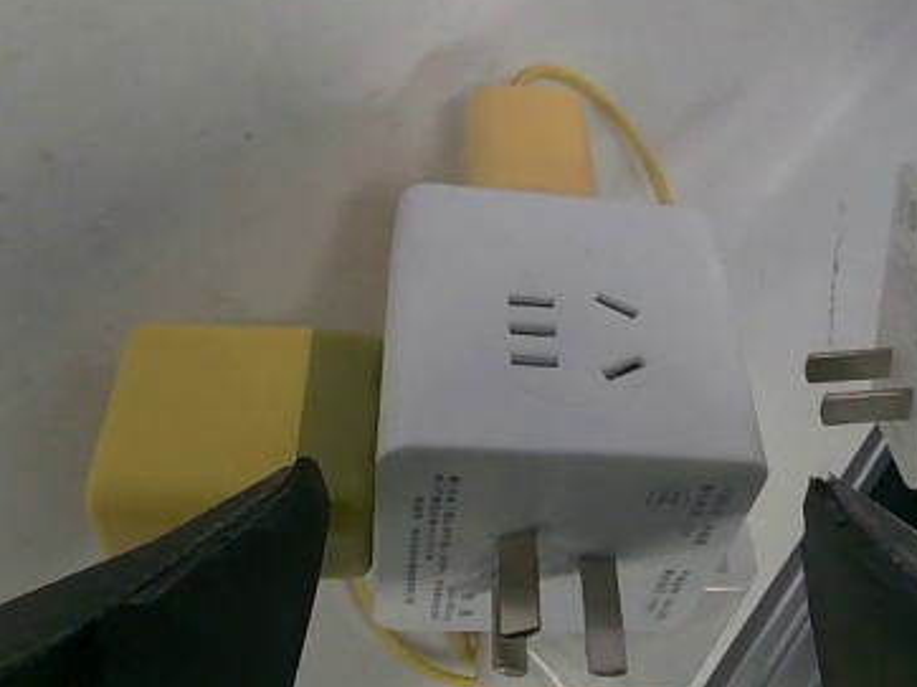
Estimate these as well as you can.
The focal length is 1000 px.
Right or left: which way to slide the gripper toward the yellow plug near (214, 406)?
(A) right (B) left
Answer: B
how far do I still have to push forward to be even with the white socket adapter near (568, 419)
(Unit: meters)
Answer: 0.010 meters.
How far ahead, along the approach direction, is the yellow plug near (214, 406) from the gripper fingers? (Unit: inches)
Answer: 0.8 inches.
